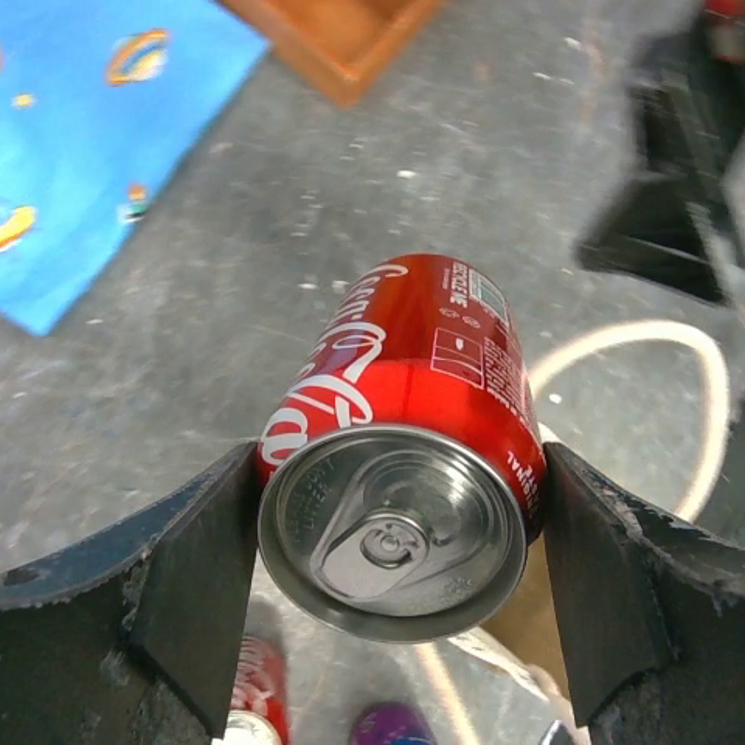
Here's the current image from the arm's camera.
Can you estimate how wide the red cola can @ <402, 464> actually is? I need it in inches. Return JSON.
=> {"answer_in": 2.3}
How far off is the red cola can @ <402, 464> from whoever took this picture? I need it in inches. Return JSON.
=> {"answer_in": 4.5}
